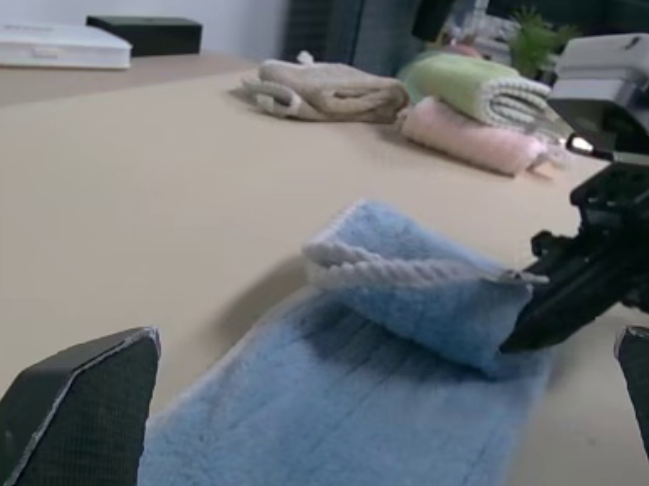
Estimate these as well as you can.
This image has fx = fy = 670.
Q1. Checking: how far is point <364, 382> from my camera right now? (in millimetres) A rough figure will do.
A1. 249 millimeters

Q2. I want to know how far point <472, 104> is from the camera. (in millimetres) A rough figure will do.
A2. 631 millimeters

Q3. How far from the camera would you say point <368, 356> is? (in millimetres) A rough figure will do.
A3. 265 millimeters

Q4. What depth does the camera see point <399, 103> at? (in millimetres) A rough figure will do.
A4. 731 millimeters

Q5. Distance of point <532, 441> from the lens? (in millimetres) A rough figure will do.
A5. 250 millimeters

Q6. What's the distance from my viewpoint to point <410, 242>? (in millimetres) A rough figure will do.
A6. 336 millimeters

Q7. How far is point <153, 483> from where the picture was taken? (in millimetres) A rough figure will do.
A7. 180 millimeters

